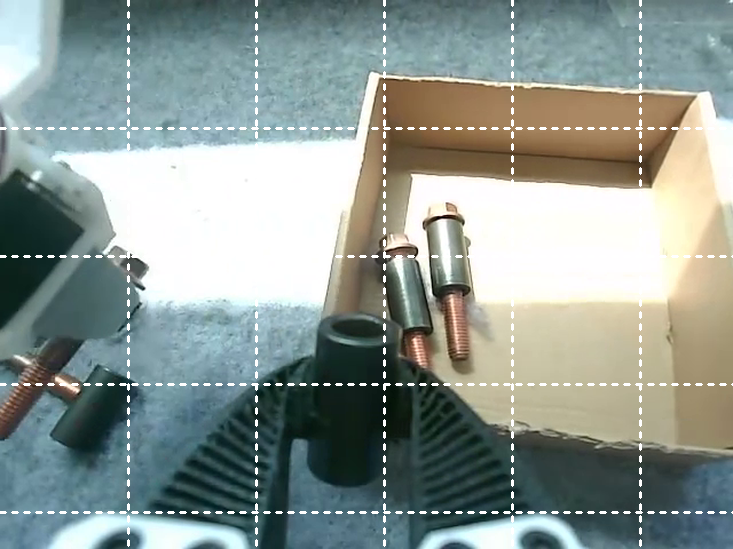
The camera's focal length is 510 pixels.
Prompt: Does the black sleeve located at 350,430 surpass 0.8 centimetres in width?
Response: yes

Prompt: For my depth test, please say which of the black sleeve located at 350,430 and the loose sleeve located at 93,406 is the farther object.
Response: the loose sleeve

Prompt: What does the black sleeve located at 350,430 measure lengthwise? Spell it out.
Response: four centimetres

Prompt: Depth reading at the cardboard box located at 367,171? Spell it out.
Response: twenty-three centimetres

